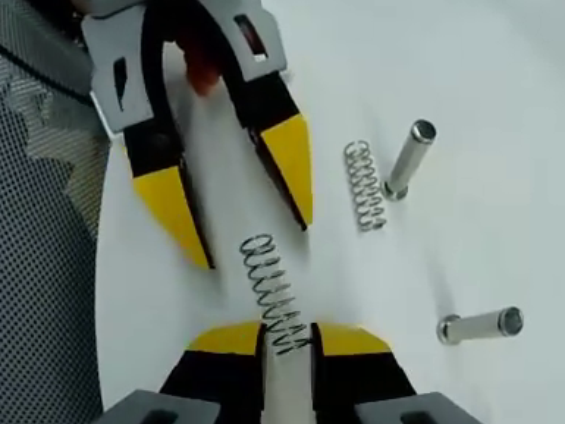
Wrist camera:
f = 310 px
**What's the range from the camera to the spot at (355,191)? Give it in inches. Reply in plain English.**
Close to 7.0 in.

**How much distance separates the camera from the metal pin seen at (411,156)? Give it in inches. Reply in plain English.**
Its depth is about 5.3 in.

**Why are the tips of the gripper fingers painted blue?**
They're yellow, not blue.

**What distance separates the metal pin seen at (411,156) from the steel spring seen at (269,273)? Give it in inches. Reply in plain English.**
They're about 3.6 in apart.

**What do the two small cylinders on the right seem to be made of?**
They seem to be made of shiny metal.

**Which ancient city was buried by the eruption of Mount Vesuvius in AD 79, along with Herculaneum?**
Pompeii

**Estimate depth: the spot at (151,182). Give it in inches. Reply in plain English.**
Around 4.7 in.

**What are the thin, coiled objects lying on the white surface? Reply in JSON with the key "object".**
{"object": "springs"}

